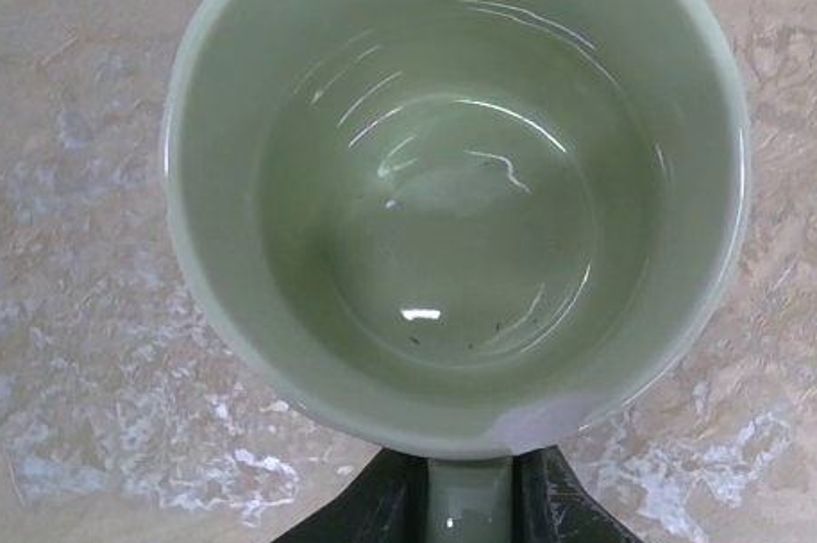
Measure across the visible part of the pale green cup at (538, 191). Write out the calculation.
Actual size ≈ 8.3 cm
Edge pixels: (262, 373), (733, 64)
Size in pixels = √((733 - 262)² + (373 - 64)²) = 563 px
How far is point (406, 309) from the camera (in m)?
0.151
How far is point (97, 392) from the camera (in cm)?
20.3
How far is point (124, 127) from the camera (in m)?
0.205
